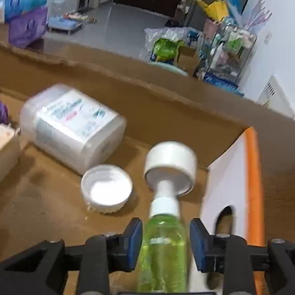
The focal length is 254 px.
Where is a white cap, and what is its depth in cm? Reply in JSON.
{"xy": [169, 168], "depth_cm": 20.3}
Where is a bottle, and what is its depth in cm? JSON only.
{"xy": [165, 250], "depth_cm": 15.6}
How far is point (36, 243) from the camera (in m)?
0.161
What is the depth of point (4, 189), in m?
0.180
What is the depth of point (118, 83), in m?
0.225
